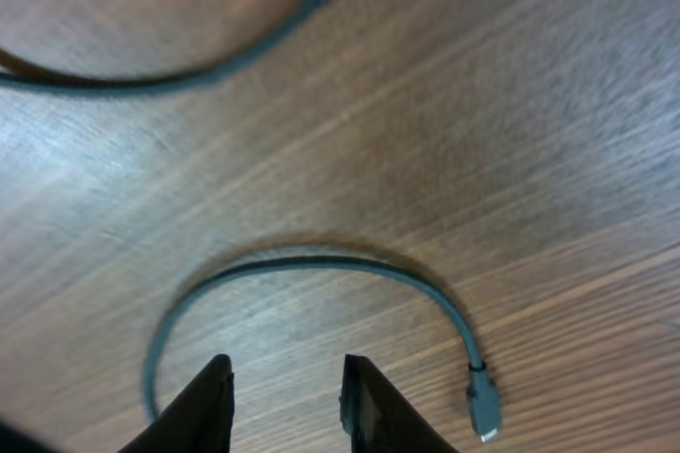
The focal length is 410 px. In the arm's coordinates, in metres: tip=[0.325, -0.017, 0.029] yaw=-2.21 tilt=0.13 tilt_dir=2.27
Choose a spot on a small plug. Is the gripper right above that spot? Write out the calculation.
Small plug: pixel (482, 394)
Spot straight below the gripper: (297, 263)
Offset right in the picture ≈ 0.074 m
Offset up in the picture ≈ -0.062 m
Picture right, in the arm's axes = (cos(yaw), sin(yaw)) = (cos(-2.21), sin(-2.21)) = (-0.597, -0.803)
Picture up, in the arm's axes = (-sin(yaw), cos(yaw)) = (0.803, -0.597)
Move = offset right × picture right + offset up × picture up = 0.074 × (-0.597, -0.803) + (-0.062) × (0.803, -0.597) = (-0.094, -0.022) m
New position = tip + move = (0.325, -0.017) + (-0.094, -0.022) = (0.231, -0.039) m
Length of the move = √((-0.094)² + (-0.022)²) = 0.097 m
Lined up (within 0.02 m)? 0.097 ≥ 0.02, so no
